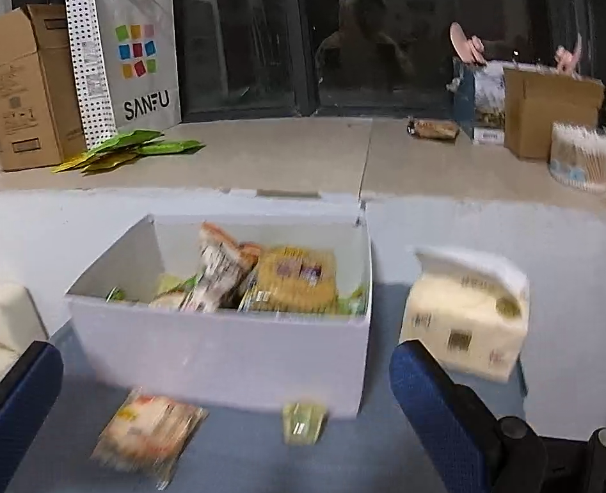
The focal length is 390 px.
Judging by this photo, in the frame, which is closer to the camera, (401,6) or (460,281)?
(460,281)

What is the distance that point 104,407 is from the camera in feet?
1.149

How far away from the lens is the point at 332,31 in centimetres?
91.2

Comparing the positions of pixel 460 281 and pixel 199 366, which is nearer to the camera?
pixel 199 366

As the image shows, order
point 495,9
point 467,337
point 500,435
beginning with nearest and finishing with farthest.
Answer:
point 500,435 → point 467,337 → point 495,9

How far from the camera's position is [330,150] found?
0.696 meters

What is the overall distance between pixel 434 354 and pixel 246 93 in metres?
0.894

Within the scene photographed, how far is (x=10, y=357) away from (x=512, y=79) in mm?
1248

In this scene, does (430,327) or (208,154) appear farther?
(208,154)

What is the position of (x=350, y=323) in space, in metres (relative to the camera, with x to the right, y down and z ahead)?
(0.037, 0.058, 0.296)

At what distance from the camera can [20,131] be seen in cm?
73.5

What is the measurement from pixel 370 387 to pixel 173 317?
20.9 cm

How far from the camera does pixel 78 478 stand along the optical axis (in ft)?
0.885

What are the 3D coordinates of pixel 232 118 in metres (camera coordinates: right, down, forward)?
(-0.190, -0.359, 1.054)

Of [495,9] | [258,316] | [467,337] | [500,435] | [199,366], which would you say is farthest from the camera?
[495,9]

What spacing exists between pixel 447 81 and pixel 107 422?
1.000 meters

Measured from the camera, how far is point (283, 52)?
37.83 inches

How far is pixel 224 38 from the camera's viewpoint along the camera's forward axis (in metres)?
0.976

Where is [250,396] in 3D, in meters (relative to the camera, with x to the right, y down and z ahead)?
(-0.045, 0.142, 0.351)

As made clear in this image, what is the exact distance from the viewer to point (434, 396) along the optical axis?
0.089 metres

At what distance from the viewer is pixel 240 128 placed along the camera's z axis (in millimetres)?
931

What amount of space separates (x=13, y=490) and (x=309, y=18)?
1.099 meters

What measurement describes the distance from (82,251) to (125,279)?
30.3 centimetres
